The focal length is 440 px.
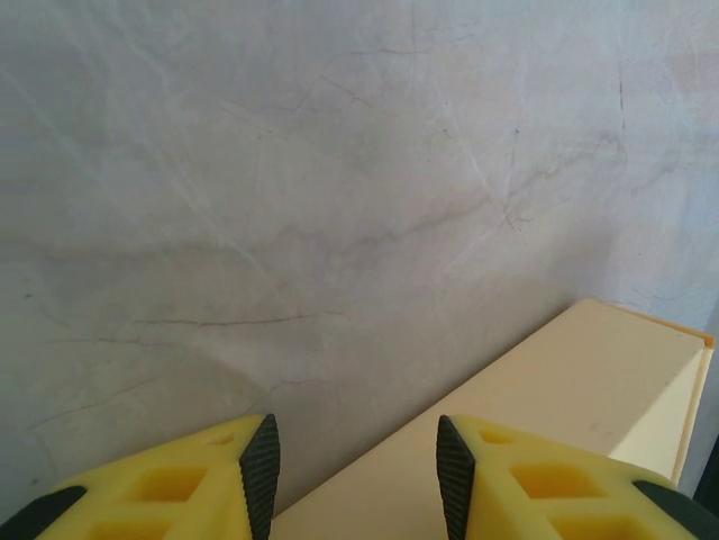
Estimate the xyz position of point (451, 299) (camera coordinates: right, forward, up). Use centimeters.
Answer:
(2.7, 12.1, -0.8)

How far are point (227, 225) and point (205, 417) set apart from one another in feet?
0.121

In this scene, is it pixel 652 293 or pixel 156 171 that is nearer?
pixel 156 171

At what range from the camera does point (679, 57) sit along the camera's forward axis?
0.169 meters

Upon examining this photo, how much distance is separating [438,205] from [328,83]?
0.041 metres

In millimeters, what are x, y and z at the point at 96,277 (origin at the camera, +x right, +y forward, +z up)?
(-39, 66, -1)

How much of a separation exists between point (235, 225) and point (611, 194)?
0.485 feet

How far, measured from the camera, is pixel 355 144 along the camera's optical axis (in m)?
0.088

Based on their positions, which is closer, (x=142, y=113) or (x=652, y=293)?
(x=142, y=113)

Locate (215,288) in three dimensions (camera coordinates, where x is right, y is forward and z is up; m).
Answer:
(-0.024, 0.078, -0.003)

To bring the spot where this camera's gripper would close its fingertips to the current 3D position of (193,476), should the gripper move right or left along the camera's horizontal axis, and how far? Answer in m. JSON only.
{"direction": "left", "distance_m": 0.026}

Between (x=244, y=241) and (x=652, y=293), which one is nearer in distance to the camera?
(x=244, y=241)

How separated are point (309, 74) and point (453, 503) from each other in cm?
8.2

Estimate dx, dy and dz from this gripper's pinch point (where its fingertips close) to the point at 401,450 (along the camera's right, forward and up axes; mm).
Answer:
(11, 18, -10)

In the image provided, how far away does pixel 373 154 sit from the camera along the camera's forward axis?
92mm

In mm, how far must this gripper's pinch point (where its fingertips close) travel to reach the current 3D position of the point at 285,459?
18

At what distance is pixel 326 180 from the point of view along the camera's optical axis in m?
0.086

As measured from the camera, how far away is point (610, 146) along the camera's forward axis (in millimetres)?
154

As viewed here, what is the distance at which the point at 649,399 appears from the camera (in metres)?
0.120

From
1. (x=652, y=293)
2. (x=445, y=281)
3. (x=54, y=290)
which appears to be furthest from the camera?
(x=652, y=293)

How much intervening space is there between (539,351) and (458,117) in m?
0.080

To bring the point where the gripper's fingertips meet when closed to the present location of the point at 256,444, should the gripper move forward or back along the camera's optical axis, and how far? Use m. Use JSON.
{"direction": "back", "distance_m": 0.017}

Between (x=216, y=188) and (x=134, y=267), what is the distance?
0.059ft

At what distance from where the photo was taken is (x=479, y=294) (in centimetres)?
12.8

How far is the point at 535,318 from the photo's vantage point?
0.153 metres

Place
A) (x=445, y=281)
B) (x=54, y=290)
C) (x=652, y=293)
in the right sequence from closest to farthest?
(x=54, y=290) → (x=445, y=281) → (x=652, y=293)

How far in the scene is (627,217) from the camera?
17.8cm
